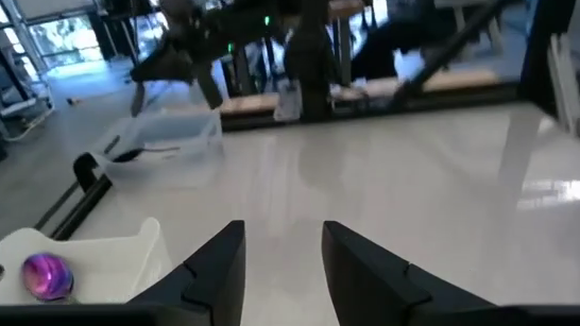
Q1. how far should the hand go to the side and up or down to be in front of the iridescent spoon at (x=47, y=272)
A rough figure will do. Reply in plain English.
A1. 24cm to the left and 17cm down.

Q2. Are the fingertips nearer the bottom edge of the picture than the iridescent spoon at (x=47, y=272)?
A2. No.

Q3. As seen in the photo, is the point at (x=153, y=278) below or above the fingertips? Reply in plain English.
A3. In the photo, the point at (x=153, y=278) is below the fingertips.

